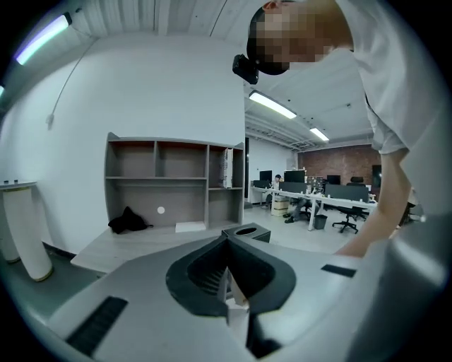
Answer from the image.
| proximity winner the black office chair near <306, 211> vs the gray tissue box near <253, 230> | The gray tissue box |
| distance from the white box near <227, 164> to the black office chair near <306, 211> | 3477 mm |
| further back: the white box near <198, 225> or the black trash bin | The black trash bin |
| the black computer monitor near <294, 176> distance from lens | 2480 mm |
